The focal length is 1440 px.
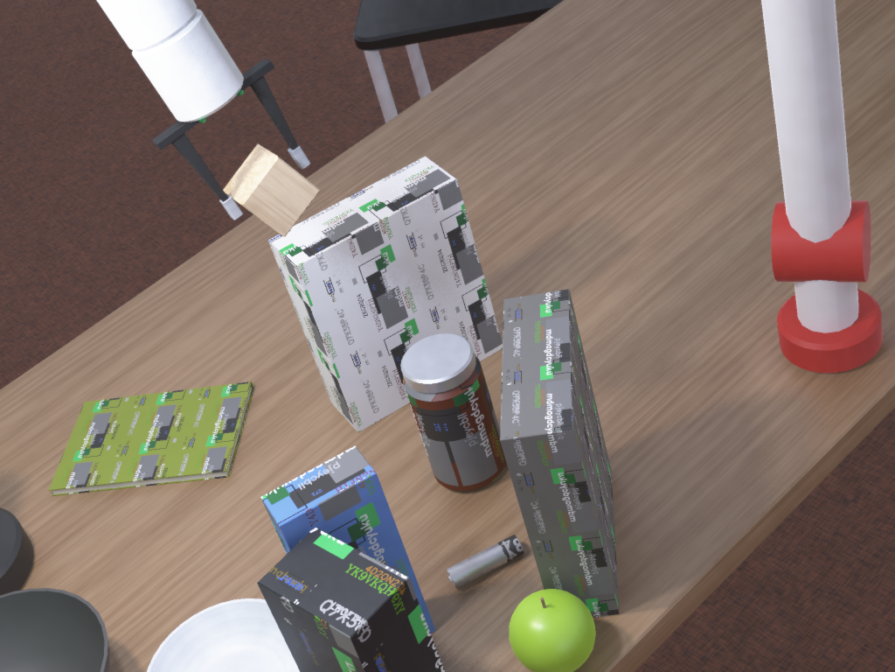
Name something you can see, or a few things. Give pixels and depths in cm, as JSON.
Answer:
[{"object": "book", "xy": [154, 439], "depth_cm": 144.1}, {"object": "jar", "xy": [453, 411], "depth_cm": 122.7}]

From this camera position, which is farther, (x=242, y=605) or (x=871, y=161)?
(x=871, y=161)

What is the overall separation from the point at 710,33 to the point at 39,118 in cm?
248.9

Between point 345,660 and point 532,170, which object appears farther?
point 532,170

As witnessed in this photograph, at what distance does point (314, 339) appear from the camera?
135.0 cm

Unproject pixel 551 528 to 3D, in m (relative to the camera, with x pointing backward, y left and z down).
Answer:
(-1.088, -0.079, 0.145)

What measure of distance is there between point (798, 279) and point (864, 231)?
0.070 metres

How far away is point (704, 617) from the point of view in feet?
6.852

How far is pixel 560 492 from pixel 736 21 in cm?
95.8

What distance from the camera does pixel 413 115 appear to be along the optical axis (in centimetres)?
183.2

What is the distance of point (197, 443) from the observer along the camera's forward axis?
4.663 feet

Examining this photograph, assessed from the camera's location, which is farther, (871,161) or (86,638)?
(871,161)

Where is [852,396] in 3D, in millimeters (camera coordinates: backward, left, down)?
(-1272, -358, 54)

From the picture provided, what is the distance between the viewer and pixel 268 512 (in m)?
1.074

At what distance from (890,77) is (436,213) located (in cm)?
63.7

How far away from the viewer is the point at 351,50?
12.213ft

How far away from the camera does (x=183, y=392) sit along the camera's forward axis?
148.9cm

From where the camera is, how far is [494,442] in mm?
1273
